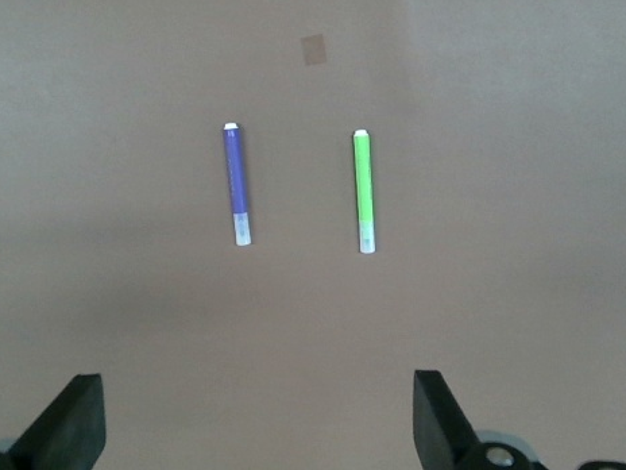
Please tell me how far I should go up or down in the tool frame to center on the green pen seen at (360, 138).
76 mm up
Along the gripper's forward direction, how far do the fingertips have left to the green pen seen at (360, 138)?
approximately 397 mm
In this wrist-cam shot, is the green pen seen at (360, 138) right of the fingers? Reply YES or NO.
YES
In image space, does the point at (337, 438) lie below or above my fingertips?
below
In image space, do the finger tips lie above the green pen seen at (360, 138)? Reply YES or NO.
NO
